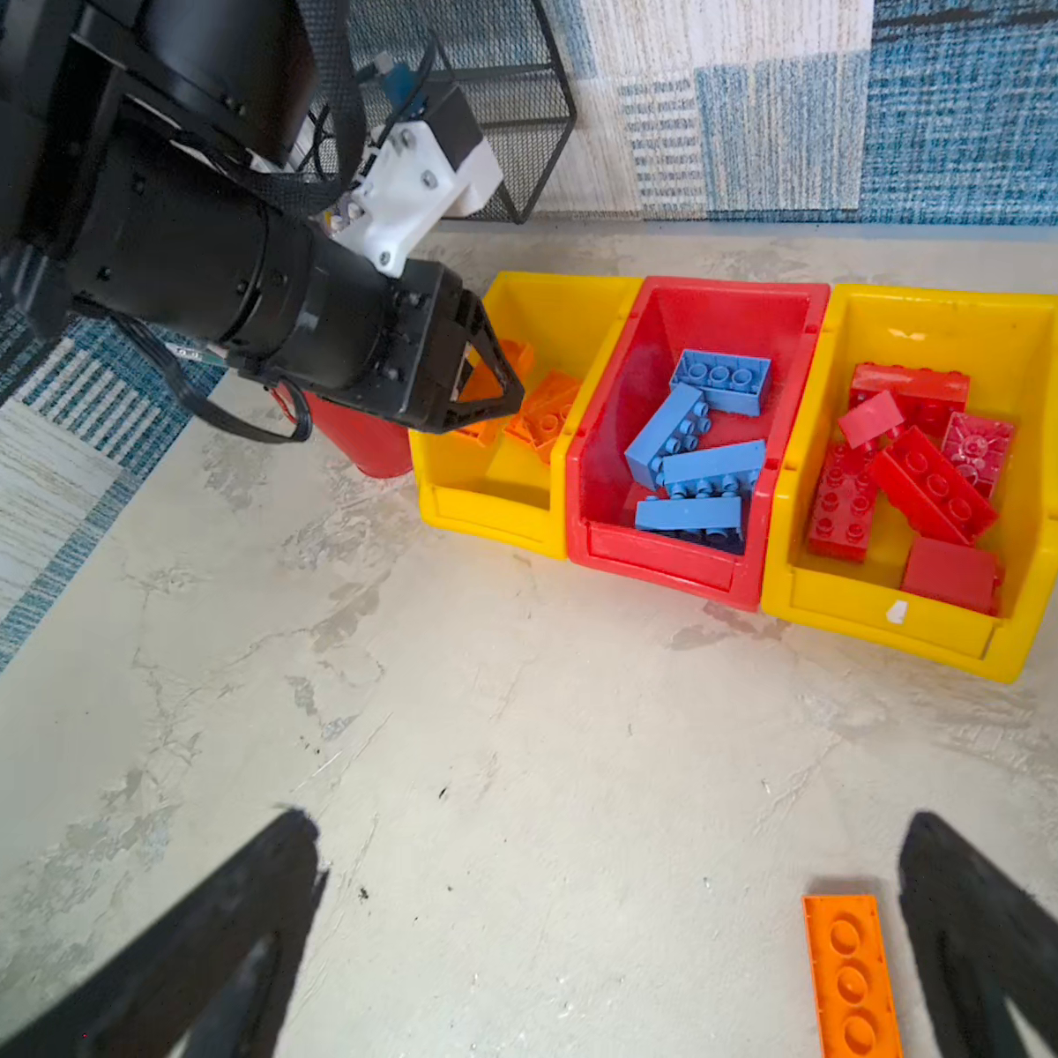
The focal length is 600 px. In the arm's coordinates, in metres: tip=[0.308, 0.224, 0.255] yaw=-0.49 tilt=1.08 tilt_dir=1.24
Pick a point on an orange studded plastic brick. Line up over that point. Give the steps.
Orange studded plastic brick: at (844, 927)
Going straight down, the gripper lands at: (745, 917)
Error right in the image ≈ 0.044 m
Error up in the image ≈ -0.005 m
Image right, in the arm's axes = (cos(yaw), sin(yaw)) = (cos(-0.49), sin(-0.49)) = (0.882, -0.471)
Image up, in the arm's axes = (-sin(yaw), cos(yaw)) = (0.471, 0.882)
Move = error right · image right + error up · image up = 0.044 · (0.882, -0.471) + (-0.005) · (0.471, 0.882) = (0.036, -0.025) m
Goal = tip + move = (0.308, 0.224) + (0.036, -0.025) = (0.344, 0.199) m
Length of the move = √(0.036² + (-0.025)²) = 0.044 m
Already lined up (within 0.02 m)? 0.044 ≥ 0.02, so no
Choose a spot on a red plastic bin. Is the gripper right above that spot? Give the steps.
Red plastic bin: at (691, 314)
Going straight down, the gripper lands at: (745, 917)
Error right in the image ≈ 0.013 m (measured in the arm's xy plane; from this camera angle, the point appears left of the landing spot)
Error up in the image ≈ 0.318 m
Image right, in the arm's axes = (cos(yaw), sin(yaw)) = (cos(-0.49), sin(-0.49)) = (0.882, -0.471)
Image up, in the arm's axes = (-sin(yaw), cos(yaw)) = (0.471, 0.882)
Move = error right · image right + error up · image up = 0.013 · (0.882, -0.471) + 0.318 · (0.471, 0.882) = (0.161, 0.274) m
Goal = tip + move = (0.308, 0.224) + (0.161, 0.274) = (0.469, 0.498) m
Length of the move = √(0.161² + 0.274²) = 0.318 m
Lined up (within 0.02 m)? 0.318 ≥ 0.02, so no
